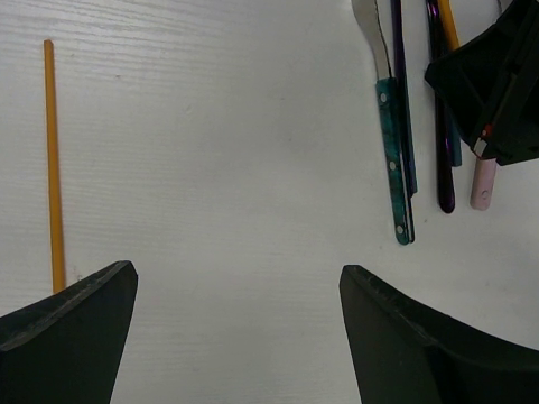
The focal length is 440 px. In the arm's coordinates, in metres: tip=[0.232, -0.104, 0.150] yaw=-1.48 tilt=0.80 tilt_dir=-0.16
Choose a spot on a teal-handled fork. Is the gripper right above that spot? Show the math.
Teal-handled fork: pixel (364, 2)
Where the gripper would land: (193, 225)
Offset right in the picture ~ 0.112 m
Offset up in the picture ~ 0.143 m
Picture right, in the arm's axes = (cos(yaw), sin(yaw)) = (cos(-1.48), sin(-1.48)) = (0.091, -0.996)
Picture up, in the arm's axes = (-sin(yaw), cos(yaw)) = (0.996, 0.091)
Move = offset right * picture right + offset up * picture up = 0.112 * (0.091, -0.996) + 0.143 * (0.996, 0.091) = (0.153, -0.099) m
Goal = tip + move = (0.232, -0.104) + (0.153, -0.099) = (0.385, -0.203) m
Distance to move = sqrt(0.153**2 + (-0.099)**2) = 0.182 m
Lined up (within 0.02 m)? 0.182 >= 0.02, so no
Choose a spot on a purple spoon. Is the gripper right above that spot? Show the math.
Purple spoon: pixel (399, 58)
Where the gripper would land: (193, 225)
Offset right in the picture ~ 0.139 m
Offset up in the picture ~ 0.110 m
Picture right, in the arm's axes = (cos(yaw), sin(yaw)) = (cos(-1.48), sin(-1.48)) = (0.091, -0.996)
Picture up, in the arm's axes = (-sin(yaw), cos(yaw)) = (0.996, 0.091)
Move = offset right * picture right + offset up * picture up = 0.139 * (0.091, -0.996) + 0.110 * (0.996, 0.091) = (0.122, -0.128) m
Goal = tip + move = (0.232, -0.104) + (0.122, -0.128) = (0.354, -0.232) m
Distance to move = sqrt(0.122**2 + (-0.128)**2) = 0.177 m
Lined up (within 0.02 m)? 0.177 >= 0.02, so no
